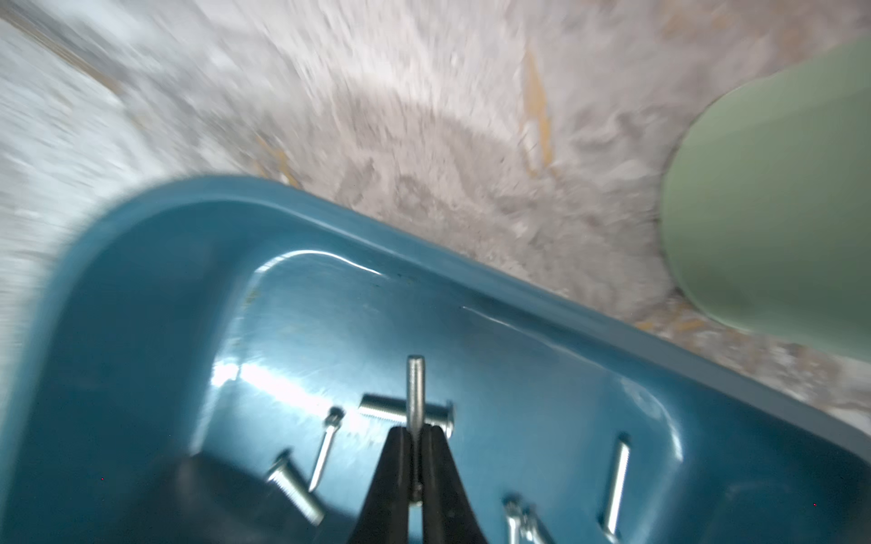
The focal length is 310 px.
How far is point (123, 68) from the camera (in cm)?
13.0
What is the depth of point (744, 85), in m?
0.132
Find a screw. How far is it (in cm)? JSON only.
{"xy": [334, 420], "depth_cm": 13.9}
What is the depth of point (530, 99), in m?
0.133
